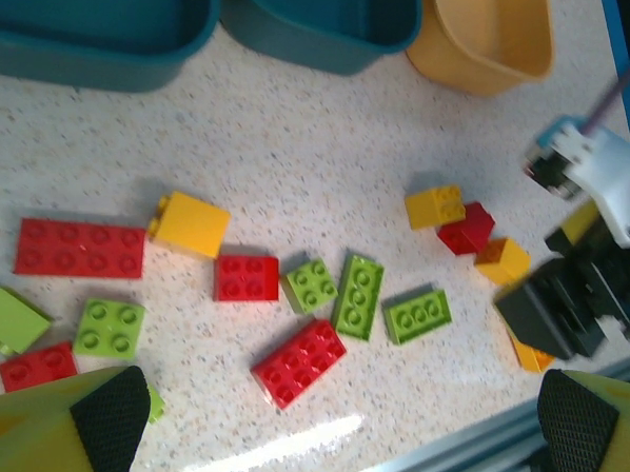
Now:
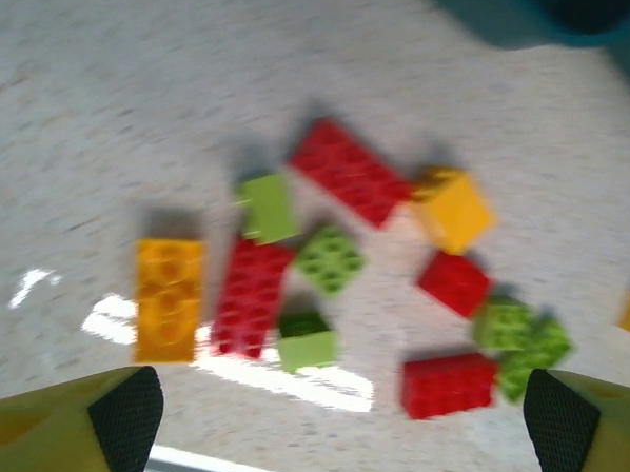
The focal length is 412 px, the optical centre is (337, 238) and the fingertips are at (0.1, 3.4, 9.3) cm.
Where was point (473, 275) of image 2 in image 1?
[259, 263]
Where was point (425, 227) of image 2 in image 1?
[182, 252]
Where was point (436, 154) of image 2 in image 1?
[161, 191]
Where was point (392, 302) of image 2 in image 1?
[205, 326]
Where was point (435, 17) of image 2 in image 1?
[83, 97]
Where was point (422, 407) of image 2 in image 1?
[285, 393]
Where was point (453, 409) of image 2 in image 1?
[314, 377]
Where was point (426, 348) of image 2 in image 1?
[264, 344]
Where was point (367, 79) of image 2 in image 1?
[56, 169]
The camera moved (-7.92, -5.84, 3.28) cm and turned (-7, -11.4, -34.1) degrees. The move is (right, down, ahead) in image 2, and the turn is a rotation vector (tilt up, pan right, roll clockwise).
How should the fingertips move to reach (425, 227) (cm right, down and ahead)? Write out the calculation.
Match in image 1: (182, 252)
Lens distortion: small
With the camera's turn undone = (182, 252) rotated by (7, 11.4, 34.1) degrees = (296, 142)
Shift in x = 296 − 425 = -129 px
Pixels from centre = 296 − 337 = -41 px
Depth = (focal length × move right − pixels from centre × move ahead) / shift = (412 × (-7.92) − (-41) × 3.28) / (-129) = (-3263.04 − (-134.48)) / (-129) = -3128.56 / (-129) = 24.3 cm
Right of the camera = (x − centre x) × depth / focal length = (425 − 337) × 24.3 / 412 = 5.2 cm
Down from the camera = (y − centre y) × depth / focal length = (227 − 238) × 24.3 / 412 = -0.6 cm
From the fingertips = (right, down, depth) − fingertips = (5.2, -0.6, 24.3) − (0.1, 3.4, 9.3) = (5.1, -4.0, 15.0) cm
Between the fingers? no
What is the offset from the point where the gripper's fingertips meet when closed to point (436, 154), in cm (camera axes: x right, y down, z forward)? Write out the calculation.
Match in image 1: (161, 191)
Lens distortion: small
With the camera's turn undone = (161, 191) rotated by (7, 11.4, 34.1) degrees = (311, 79)
Shift in x = 311 − 436 = -125 px
Pixels from centre = 311 − 337 = -26 px
Depth = (focal length × move right − pixels from centre × move ahead) / shift = (412 × (-7.92) − (-26) × 3.28) / (-125) = (-3263.04 − (-85.28)) / (-125) = -3177.76 / (-125) = 25.4 cm
Right of the camera = (x − centre x) × depth / focal length = (436 − 337) × 25.4 / 412 = 6.1 cm
Down from the camera = (y − centre y) × depth / focal length = (154 − 238) × 25.4 / 412 = -5.2 cm
From the fingertips = (right, down, depth) − fingertips = (6.1, -5.2, 25.4) − (0.1, 3.4, 9.3) = (6.0, -8.6, 16.1) cm
Between the fingers? no
